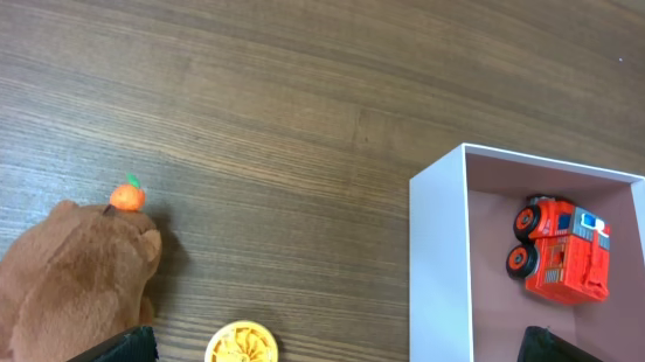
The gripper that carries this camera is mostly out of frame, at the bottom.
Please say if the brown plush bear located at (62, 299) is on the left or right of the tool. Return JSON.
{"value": "left"}
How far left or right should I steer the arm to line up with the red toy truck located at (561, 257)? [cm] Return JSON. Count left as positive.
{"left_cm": -19.8}
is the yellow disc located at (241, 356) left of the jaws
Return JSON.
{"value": true}
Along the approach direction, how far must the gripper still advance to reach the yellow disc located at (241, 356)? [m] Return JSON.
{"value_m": 0.126}
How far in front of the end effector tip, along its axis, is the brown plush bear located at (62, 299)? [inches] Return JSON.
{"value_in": 3.5}
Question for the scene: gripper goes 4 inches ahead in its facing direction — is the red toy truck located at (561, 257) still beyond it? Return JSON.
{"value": true}
